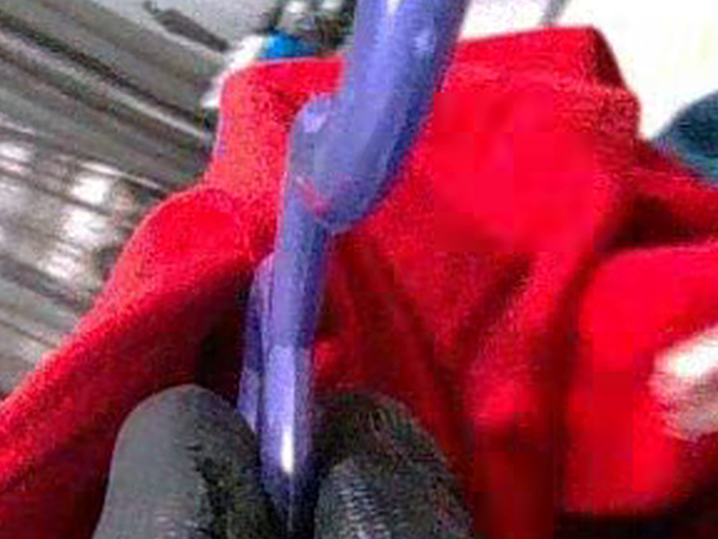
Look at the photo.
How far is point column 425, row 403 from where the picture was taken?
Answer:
11.7 cm
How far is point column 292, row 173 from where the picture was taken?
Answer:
7.5 cm
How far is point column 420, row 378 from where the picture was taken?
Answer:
11.9 cm
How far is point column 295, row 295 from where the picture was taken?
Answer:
8.1 cm
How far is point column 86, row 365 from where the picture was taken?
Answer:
9.5 cm
